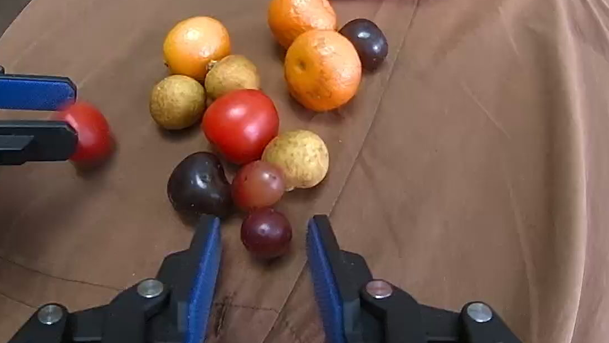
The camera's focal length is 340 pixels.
- the grape @ 259,185 range from camera: 11.8 cm
- the grape @ 259,185 width: 2.0 cm
